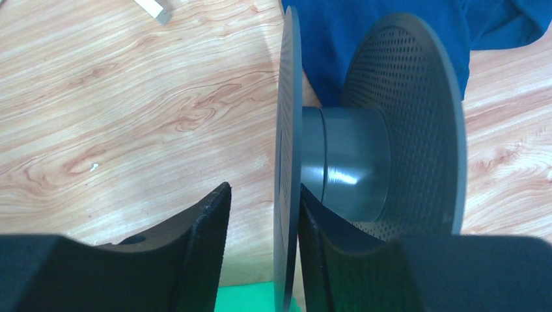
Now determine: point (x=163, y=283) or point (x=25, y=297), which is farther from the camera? Point (x=163, y=283).
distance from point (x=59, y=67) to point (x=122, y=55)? 66 millimeters.
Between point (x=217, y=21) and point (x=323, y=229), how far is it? 265 millimeters.
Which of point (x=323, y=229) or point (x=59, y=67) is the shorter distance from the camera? Point (x=323, y=229).
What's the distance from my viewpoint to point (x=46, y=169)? 297 millimeters.
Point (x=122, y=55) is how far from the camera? 286 millimeters.
